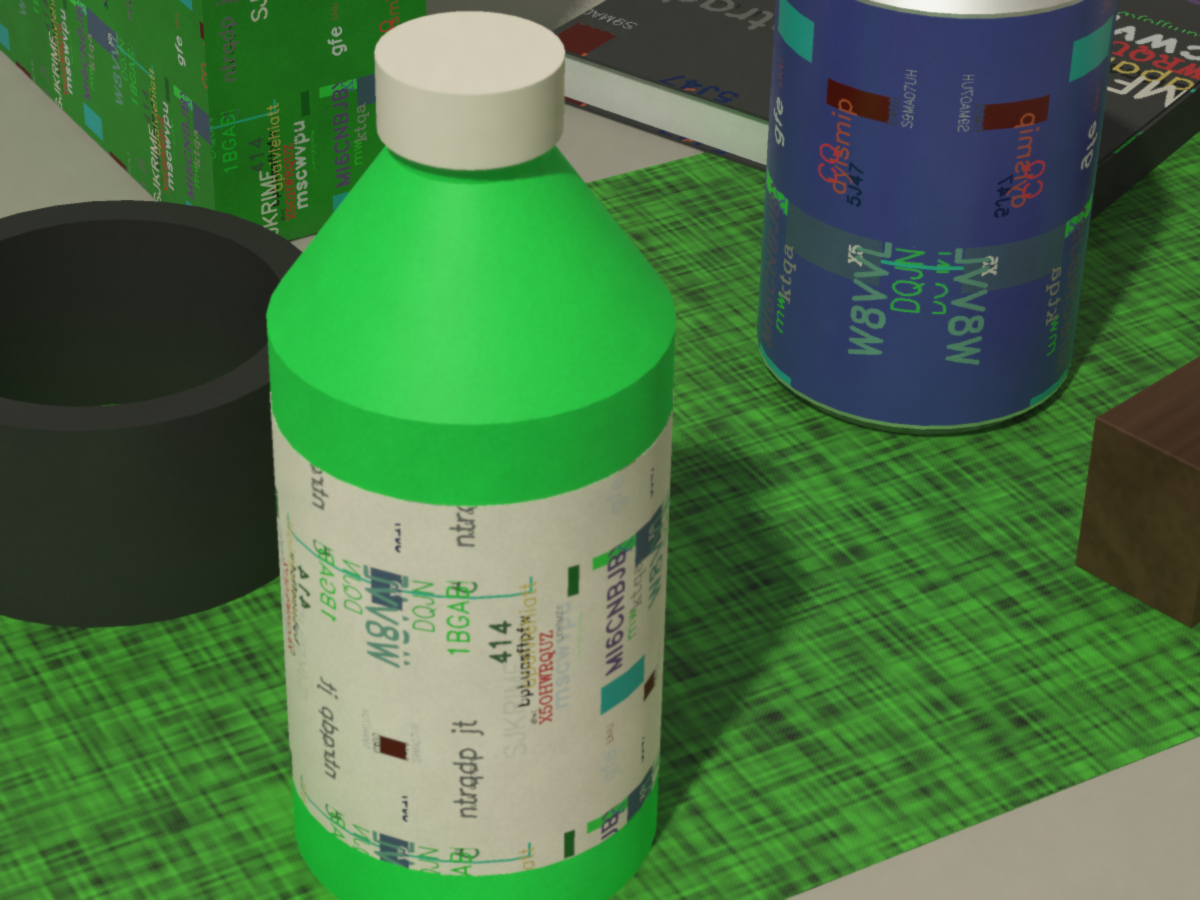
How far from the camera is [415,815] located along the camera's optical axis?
0.493 metres

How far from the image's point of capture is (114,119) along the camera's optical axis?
740 mm

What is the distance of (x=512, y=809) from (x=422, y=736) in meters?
0.022

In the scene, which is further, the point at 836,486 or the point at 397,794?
the point at 836,486

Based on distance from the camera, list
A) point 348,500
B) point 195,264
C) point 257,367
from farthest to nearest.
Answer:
point 195,264, point 257,367, point 348,500

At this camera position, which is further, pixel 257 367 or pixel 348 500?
pixel 257 367

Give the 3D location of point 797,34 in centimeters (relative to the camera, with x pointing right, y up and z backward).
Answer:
(4.2, 8.9, -61.0)

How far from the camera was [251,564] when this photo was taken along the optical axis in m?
0.588

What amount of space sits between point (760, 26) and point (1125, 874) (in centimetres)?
33.1

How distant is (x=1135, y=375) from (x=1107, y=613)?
96 mm

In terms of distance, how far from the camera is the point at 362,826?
500 millimetres

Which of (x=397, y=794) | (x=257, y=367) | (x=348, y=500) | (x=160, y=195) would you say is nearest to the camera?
(x=348, y=500)

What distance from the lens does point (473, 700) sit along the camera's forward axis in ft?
1.565

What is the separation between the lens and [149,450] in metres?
0.560

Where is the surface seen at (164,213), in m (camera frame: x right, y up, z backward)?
(-0.096, 0.052, -0.627)

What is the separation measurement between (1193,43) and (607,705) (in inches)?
14.54

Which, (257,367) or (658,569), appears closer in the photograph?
(658,569)

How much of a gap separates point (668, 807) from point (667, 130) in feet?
0.903

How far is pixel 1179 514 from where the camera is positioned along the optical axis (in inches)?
22.72

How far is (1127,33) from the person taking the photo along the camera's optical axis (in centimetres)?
78.8

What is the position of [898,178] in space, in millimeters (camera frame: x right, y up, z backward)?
(64, 58, -608)

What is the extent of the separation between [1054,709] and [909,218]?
114 mm

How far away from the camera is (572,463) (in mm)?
456
